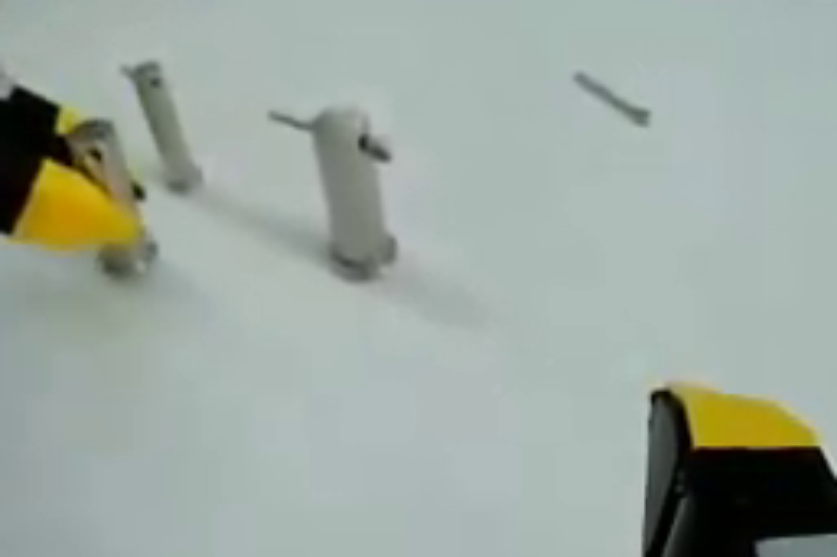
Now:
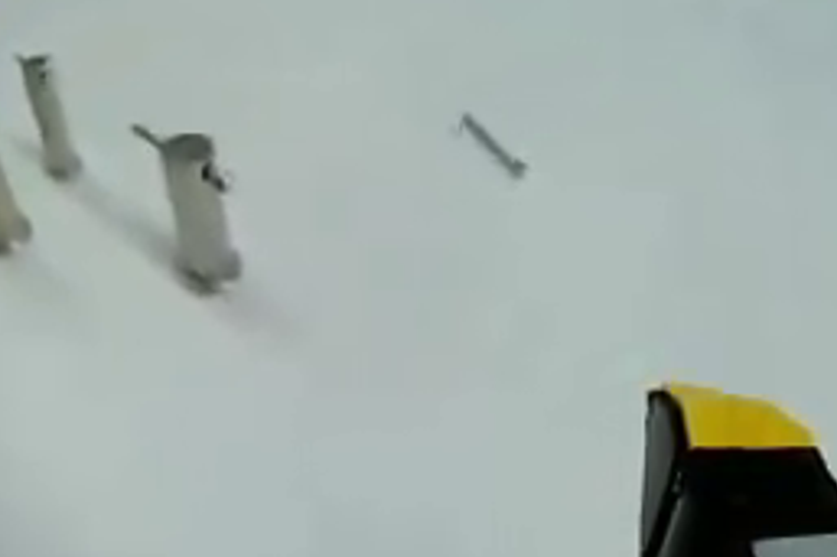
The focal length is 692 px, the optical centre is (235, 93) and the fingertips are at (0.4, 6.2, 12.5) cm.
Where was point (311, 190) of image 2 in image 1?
[447, 165]
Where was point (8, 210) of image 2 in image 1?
[133, 225]
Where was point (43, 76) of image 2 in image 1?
[156, 83]
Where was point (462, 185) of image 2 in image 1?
[593, 140]
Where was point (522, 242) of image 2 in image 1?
[656, 191]
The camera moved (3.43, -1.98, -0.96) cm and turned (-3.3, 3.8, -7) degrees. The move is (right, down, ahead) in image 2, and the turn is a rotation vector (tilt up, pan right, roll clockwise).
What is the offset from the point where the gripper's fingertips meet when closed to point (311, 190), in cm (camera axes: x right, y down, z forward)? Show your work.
In image 1: (447, 165)
Lens distortion: too large to triangulate
Depth ≈ 30.6 cm
Right of the camera = (x - centre x) × depth / focal length = (311 - 235) × 30.6 / 692 = 3.4 cm
Down from the camera = (y - centre y) × depth / focal length = (190 - 93) × 30.6 / 692 = 4.3 cm
Offset = (right, down, depth) - fingertips = (3.4, 4.3, 30.6) - (0.4, 6.2, 12.5) = (3.0, -1.9, 18.1) cm
Would closing now pinch that exact spot? no
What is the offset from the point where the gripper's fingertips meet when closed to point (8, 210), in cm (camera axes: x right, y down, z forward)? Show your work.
In image 1: (133, 225)
Lens distortion: too large to triangulate
Depth ≈ 28.3 cm
Right of the camera ≈ -9.8 cm
Down from the camera ≈ 5.0 cm
Offset = (right, down, depth) - fingertips = (-9.8, 5.0, 28.3) - (0.4, 6.2, 12.5) = (-10.2, -1.2, 15.8) cm
Would closing now pinch that exact spot? no
